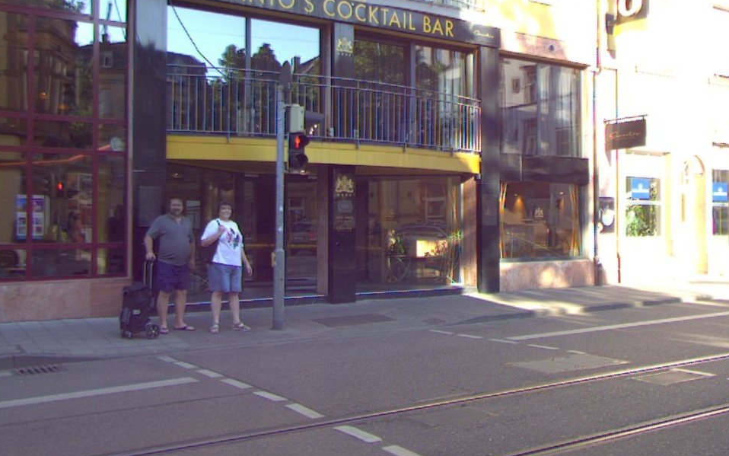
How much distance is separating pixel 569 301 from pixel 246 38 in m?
7.28

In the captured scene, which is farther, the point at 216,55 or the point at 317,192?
the point at 317,192

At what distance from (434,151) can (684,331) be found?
19.3 feet

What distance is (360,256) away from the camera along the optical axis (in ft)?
58.6

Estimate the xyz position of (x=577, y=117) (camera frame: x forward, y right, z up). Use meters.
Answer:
(17.40, 4.99, 2.49)

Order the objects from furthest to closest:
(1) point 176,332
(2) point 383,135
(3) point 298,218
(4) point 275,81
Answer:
(3) point 298,218 → (2) point 383,135 → (4) point 275,81 → (1) point 176,332

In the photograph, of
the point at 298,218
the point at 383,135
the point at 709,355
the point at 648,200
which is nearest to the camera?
the point at 709,355

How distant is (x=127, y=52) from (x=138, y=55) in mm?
258

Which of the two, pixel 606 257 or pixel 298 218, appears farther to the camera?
pixel 298 218

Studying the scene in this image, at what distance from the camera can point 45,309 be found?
36.3ft

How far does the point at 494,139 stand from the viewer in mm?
16237

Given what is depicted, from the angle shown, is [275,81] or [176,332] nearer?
[176,332]

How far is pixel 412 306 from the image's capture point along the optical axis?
12782mm

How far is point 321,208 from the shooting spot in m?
13.6

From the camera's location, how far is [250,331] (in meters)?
10.5

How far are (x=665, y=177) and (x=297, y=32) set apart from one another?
10679mm

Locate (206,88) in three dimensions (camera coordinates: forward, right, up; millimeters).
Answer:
(12366, -2603, 2219)

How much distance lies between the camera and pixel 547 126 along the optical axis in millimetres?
17043

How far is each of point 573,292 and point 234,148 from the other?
281 inches

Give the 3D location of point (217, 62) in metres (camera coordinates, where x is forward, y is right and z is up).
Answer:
(12.79, -2.51, 2.72)

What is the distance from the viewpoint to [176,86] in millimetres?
12373

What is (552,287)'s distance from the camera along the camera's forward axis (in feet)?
51.2

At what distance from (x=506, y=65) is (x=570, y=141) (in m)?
2.52
